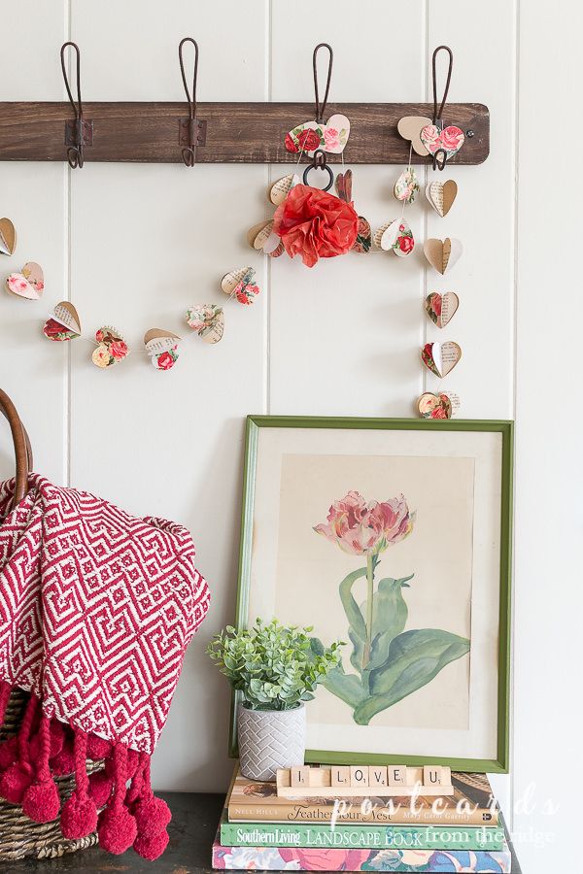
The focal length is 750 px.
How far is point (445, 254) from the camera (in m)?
1.036
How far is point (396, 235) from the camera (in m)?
1.036
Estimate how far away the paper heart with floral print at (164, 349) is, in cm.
104.9
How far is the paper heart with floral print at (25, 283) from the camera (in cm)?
105.5
